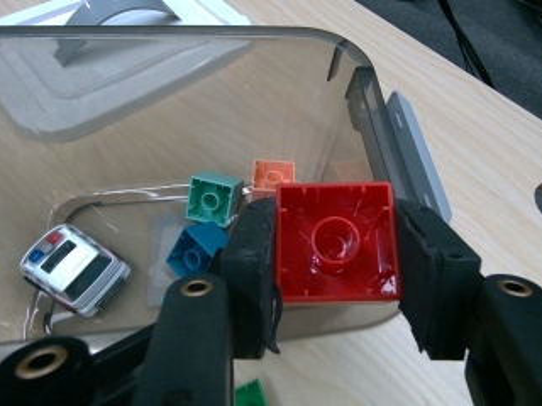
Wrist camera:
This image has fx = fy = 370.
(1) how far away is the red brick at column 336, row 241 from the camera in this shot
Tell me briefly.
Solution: Roughly 96 mm from the viewpoint.
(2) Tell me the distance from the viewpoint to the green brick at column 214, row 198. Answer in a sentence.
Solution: That's 269 mm.
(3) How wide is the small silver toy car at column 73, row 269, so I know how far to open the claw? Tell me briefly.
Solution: About 53 mm.
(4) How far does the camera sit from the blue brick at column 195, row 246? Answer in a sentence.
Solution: I'd say 244 mm.
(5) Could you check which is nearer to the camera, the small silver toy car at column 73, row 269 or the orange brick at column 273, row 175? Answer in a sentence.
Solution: The small silver toy car is nearer.
